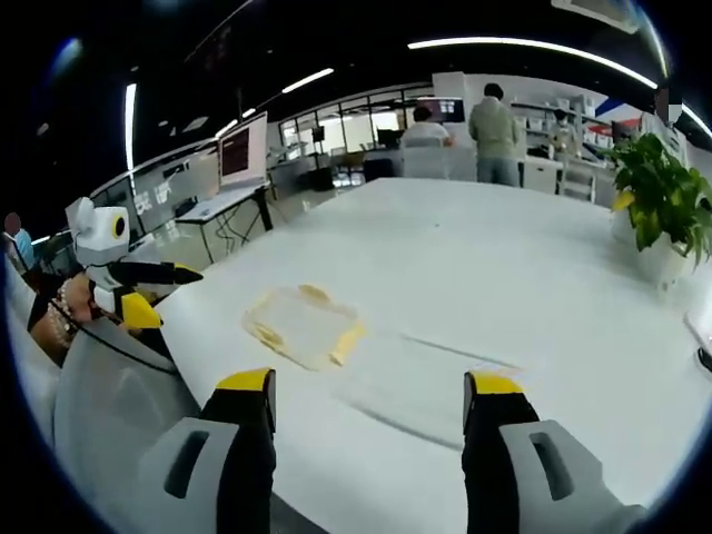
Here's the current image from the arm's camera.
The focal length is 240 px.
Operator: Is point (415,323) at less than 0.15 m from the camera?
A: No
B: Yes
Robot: A: No
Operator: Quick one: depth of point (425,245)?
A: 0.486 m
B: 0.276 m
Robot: A: 0.486 m
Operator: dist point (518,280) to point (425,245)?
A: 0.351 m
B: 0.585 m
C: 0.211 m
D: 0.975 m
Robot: C: 0.211 m
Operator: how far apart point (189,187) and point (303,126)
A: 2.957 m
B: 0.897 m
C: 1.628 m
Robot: A: 2.957 m
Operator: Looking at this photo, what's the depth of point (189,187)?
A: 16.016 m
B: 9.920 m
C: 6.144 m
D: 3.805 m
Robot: D: 3.805 m
